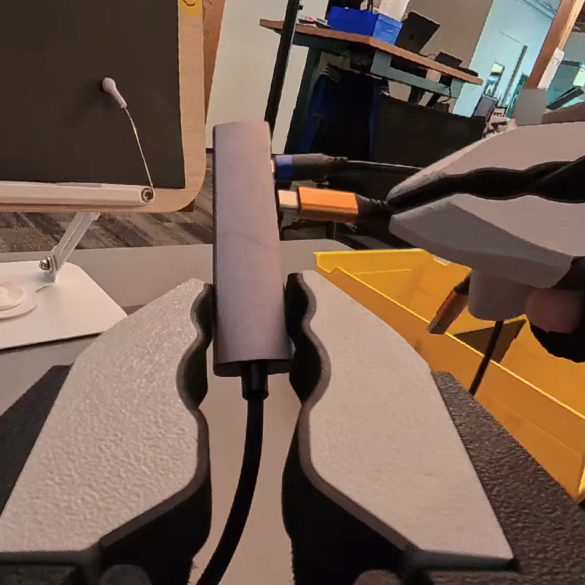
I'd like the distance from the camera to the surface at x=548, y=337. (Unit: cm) 19.7 cm.
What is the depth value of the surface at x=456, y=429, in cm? 8.3 cm.
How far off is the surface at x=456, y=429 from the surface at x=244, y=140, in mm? 123 mm.
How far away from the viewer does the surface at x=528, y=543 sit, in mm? 66 mm.
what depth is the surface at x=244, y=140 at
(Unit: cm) 17.0 cm.
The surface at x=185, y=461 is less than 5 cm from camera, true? No.
